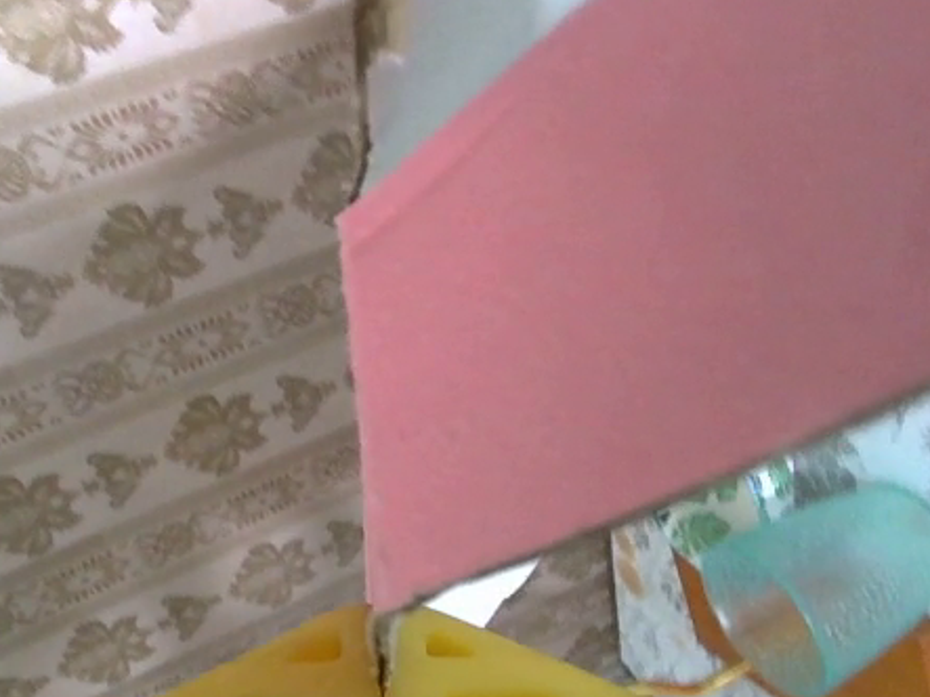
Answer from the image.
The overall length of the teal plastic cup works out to 11.3 cm.
